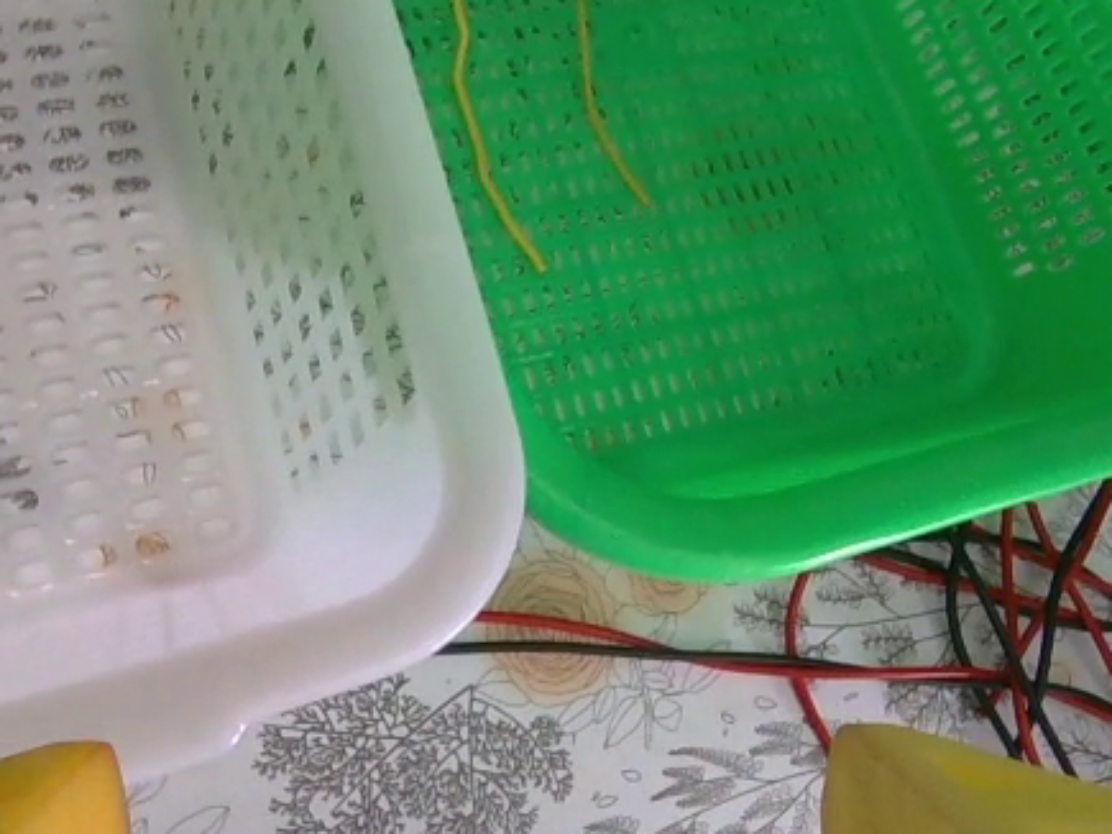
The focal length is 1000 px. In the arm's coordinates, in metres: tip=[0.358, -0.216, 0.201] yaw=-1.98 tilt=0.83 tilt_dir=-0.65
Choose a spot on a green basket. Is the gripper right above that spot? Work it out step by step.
Green basket: at (934, 98)
Where the gripper would land: (300, 781)
Error right in the picture ≈ 0.217 m
Error up in the picture ≈ 0.229 m
Picture right, in the arm's axes = (cos(yaw), sin(yaw)) = (cos(-1.98), sin(-1.98)) = (-0.398, -0.917)
Picture up, in the arm's axes = (-sin(yaw), cos(yaw)) = (0.917, -0.398)
Move = error right × picture right + error up × picture up = 0.217 × (-0.398, -0.917) + 0.229 × (0.917, -0.398) = (0.124, -0.290) m
Goal = tip + move = (0.358, -0.216) + (0.124, -0.290) = (0.482, -0.506) m
Length of the move = √(0.124² + (-0.290)²) = 0.315 m
Lined up (within 0.02 m)? 0.315 ≥ 0.02, so no
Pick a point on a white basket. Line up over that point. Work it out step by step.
White basket: at (70, 405)
Where the gripper would land: (300, 781)
Error right in the picture ≈ -0.066 m
Error up in the picture ≈ 0.095 m
Picture right, in the arm's axes = (cos(yaw), sin(yaw)) = (cos(-1.98), sin(-1.98)) = (-0.398, -0.917)
Picture up, in the arm's axes = (-sin(yaw), cos(yaw)) = (0.917, -0.398)
Move = error right × picture right + error up × picture up = -0.066 × (-0.398, -0.917) + 0.095 × (0.917, -0.398) = (0.113, 0.023) m
Goal = tip + move = (0.358, -0.216) + (0.113, 0.023) = (0.471, -0.193) m
Length of the move = √(0.113² + 0.023²) = 0.115 m
Lined up already (within 0.02 m)? 0.115 ≥ 0.02, so no
